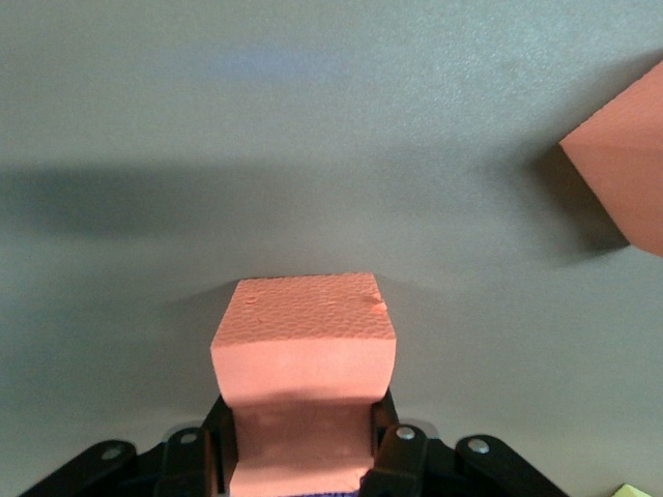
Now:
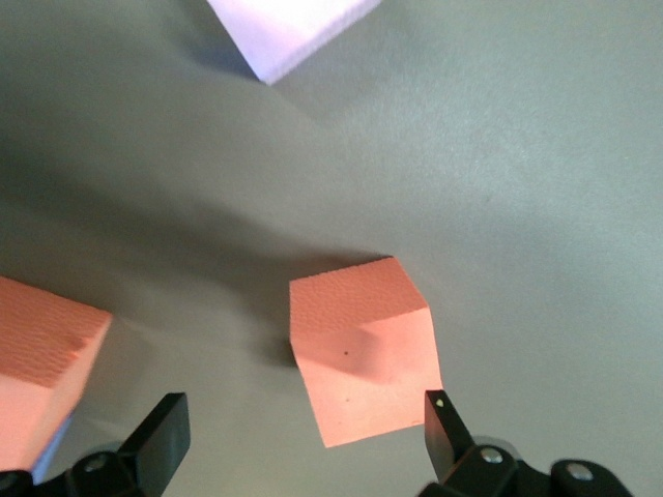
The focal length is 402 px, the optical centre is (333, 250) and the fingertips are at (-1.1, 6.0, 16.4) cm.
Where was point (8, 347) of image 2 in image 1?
[316, 318]
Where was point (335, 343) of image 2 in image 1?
out of view
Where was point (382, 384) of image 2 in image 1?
out of view
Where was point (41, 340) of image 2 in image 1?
[337, 306]
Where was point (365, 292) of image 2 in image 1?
out of view
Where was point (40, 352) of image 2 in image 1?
[349, 314]
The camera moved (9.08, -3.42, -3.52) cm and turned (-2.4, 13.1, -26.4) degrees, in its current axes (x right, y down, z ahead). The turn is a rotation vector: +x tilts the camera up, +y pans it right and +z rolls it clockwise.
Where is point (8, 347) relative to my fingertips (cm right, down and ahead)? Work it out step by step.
In image 1: (316, 318)
Lens distortion: small
Corrected for the turn = (316, 318) rotated by (2.4, -13.1, 26.4) degrees = (199, 267)
Disparity in x = 199 - 8 = 191 px
Pixels from centre = 199 - 333 = -134 px
Depth = (focal length * move right - pixels from centre * move ahead) / disparity = (402 * 9.08 - (-134) * (-3.52)) / 191 = (3650.16 - 471.68) / 191 = 3178.48 / 191 = 16.6 cm
Right of the camera: about -13.6 cm
Down from the camera: about 4.1 cm
Offset = (right, down, depth) - fingertips = (-13.6, 4.1, 16.6) - (-1.1, 6.0, 16.4) = (-12.5, -1.9, 0.2) cm
Would closing now pinch that exact spot? no
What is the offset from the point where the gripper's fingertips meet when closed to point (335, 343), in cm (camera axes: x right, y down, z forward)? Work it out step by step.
In image 1: out of view, so can't triangulate
Depth: about 16.9 cm
Right of the camera = (x - centre x) * depth / focal length = (335 - 333) * 16.9 / 402 = 0.1 cm
Down from the camera = (y - centre y) * depth / focal length = (343 - 250) * 16.9 / 402 = 3.9 cm
Offset = (right, down, depth) - fingertips = (0.1, 3.9, 16.9) - (-1.1, 6.0, 16.4) = (1.2, -2.1, 0.5) cm
Would closing now pinch that exact spot? no
